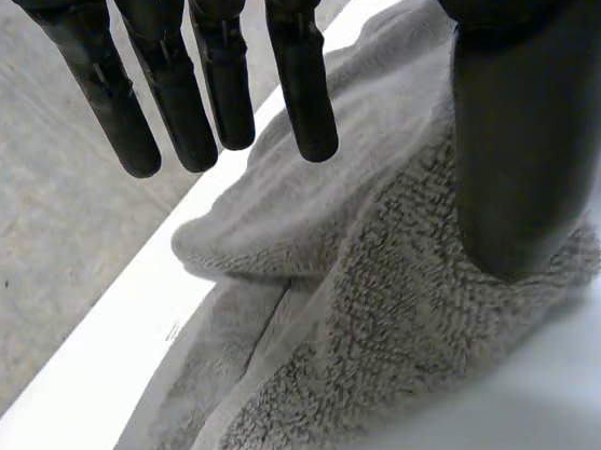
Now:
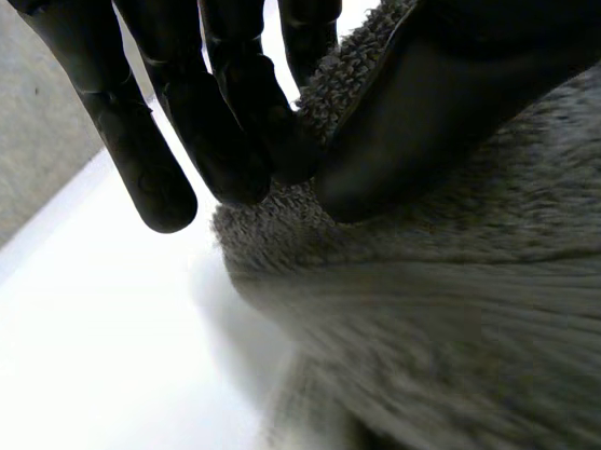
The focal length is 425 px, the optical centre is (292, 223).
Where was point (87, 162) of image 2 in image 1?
[61, 343]
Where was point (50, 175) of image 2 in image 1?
[22, 364]
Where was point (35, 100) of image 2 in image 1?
[5, 293]
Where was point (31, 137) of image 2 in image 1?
[2, 330]
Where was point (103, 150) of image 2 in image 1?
[76, 328]
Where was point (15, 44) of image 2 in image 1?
out of view
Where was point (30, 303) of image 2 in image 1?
out of view
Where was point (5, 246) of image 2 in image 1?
out of view
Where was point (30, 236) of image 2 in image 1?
out of view
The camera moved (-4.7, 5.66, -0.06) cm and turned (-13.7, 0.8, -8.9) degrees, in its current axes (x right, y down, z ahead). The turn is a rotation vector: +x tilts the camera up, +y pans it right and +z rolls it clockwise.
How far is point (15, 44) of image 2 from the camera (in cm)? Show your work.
Match in image 1: out of view, so can't triangulate
Estimated depth ≈ 48.9 cm
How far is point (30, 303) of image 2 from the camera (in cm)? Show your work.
Match in image 1: out of view, so can't triangulate
Estimated depth ≈ 35.2 cm
